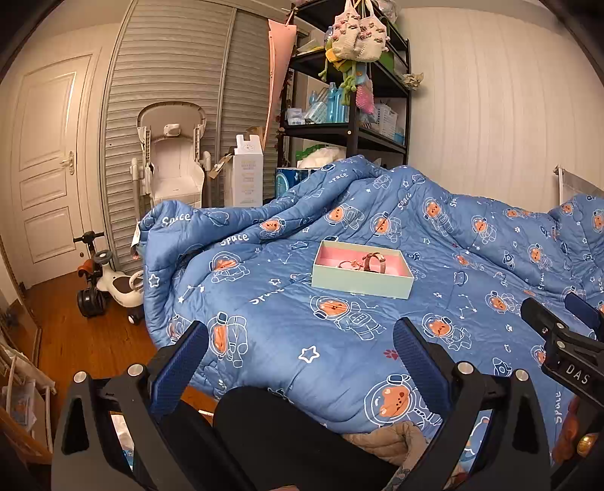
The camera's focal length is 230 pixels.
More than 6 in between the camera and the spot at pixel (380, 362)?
Yes
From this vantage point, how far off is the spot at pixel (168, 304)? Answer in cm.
Approximately 42.5 cm.
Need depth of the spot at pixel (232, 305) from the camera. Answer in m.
Around 0.364 m.
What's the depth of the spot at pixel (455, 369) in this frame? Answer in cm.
6.2 cm, roughly.
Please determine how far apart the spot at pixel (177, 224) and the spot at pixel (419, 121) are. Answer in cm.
That's roughly 167.6 cm.
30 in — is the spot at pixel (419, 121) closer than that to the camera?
No
